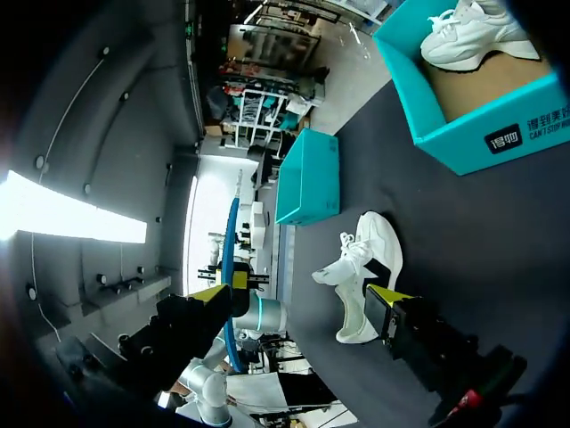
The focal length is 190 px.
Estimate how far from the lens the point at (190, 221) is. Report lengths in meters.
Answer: 4.2 meters.
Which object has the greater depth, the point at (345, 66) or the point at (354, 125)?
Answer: The point at (345, 66).
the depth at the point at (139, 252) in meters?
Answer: 2.9 meters.
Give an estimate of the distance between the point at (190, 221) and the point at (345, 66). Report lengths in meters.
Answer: 4.7 meters.
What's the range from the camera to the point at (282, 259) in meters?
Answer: 1.3 meters.
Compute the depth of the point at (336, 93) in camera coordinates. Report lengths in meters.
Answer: 2.3 meters.
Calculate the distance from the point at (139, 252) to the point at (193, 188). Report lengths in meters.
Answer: 2.2 meters.
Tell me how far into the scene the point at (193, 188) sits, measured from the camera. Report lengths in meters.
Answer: 4.3 meters.
